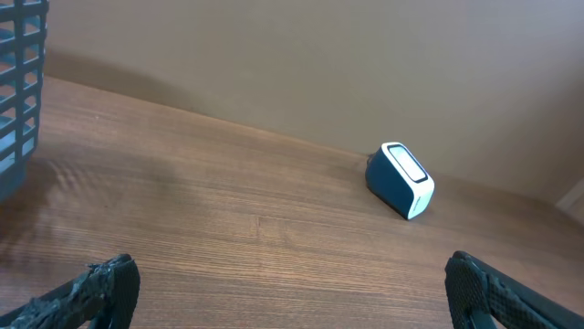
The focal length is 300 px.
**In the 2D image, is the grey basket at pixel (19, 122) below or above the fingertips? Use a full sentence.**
In the 2D image, the grey basket at pixel (19, 122) is above the fingertips.

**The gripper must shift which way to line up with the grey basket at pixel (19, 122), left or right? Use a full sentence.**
To reach the grey basket, the hand has to go left.

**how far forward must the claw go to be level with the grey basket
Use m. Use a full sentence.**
Along where the gripper points, the separation between its tips and the grey basket is 0.18 metres.

